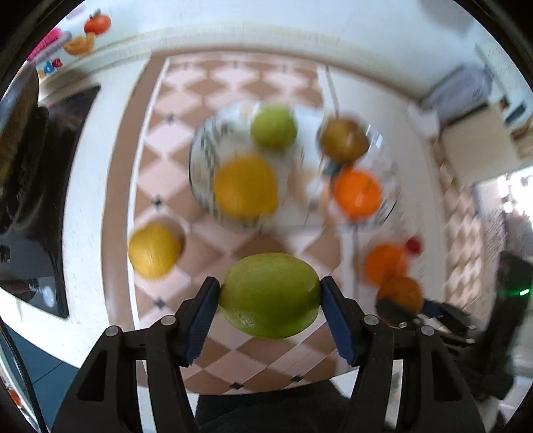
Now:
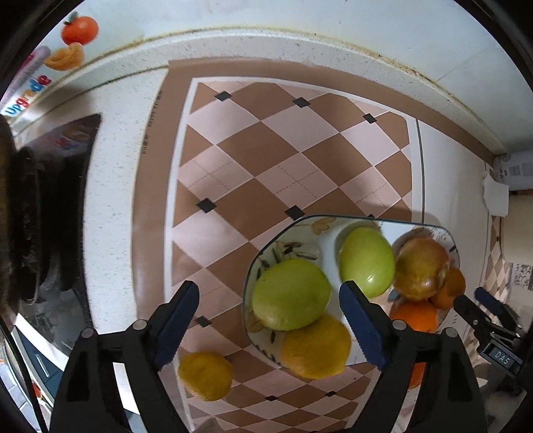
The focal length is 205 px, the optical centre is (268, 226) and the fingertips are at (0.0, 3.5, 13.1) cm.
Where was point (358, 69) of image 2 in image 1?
[276, 41]
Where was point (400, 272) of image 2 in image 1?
[326, 143]
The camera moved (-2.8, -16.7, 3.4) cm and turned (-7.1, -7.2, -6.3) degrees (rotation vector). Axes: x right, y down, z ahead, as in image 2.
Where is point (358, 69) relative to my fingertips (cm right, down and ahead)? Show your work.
Match in image 1: (276, 41)
Lens distortion: too large to triangulate
Depth ~ 17.3 cm
Right of the camera ~ 10.9 cm
Down from the camera ~ -18.9 cm
From the fingertips = (right, down, depth) - fingertips = (10.9, -18.9, 17.3) - (0.0, 3.5, 13.1) = (10.9, -22.4, 4.2) cm
Between the fingers? no
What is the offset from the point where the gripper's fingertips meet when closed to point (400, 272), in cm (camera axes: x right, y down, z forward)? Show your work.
Match in image 1: (326, 143)
Lens distortion: too large to triangulate
Depth ~ 15.8 cm
Right of the camera ~ 12.3 cm
Down from the camera ~ 4.3 cm
From the fingertips = (right, down, depth) - fingertips = (12.3, 4.3, 15.8) - (0.0, 3.5, 13.1) = (12.3, 0.8, 2.7) cm
Between the fingers? no
